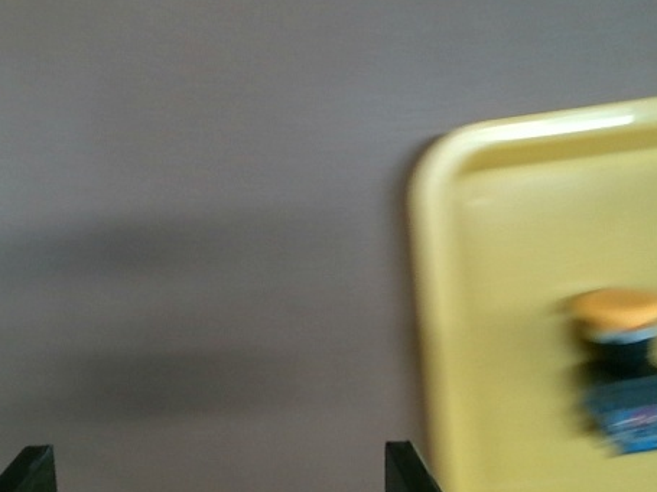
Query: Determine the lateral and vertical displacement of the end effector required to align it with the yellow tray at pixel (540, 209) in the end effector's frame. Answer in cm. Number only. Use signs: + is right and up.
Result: 16.4, 6.5
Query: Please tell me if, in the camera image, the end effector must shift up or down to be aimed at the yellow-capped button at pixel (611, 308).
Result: up
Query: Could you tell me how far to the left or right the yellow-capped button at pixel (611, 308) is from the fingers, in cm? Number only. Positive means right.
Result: 18.8
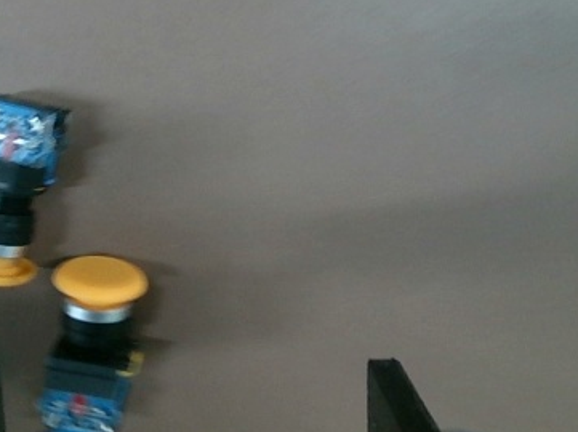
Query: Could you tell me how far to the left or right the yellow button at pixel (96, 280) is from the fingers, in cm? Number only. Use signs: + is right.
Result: -4.4
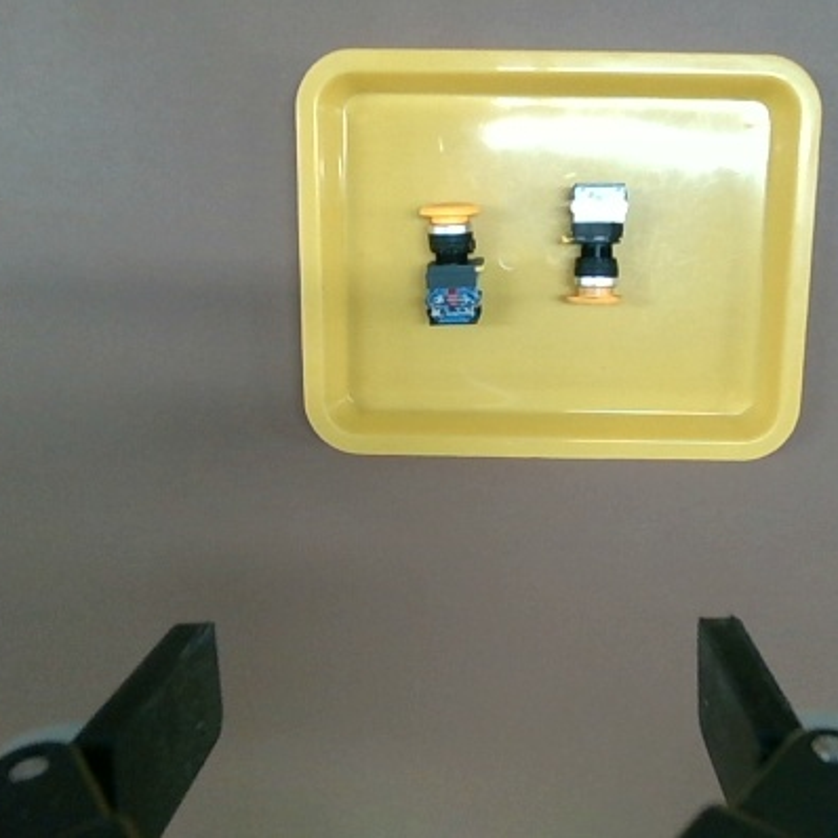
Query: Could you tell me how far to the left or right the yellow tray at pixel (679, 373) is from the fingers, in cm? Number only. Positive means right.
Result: 13.0
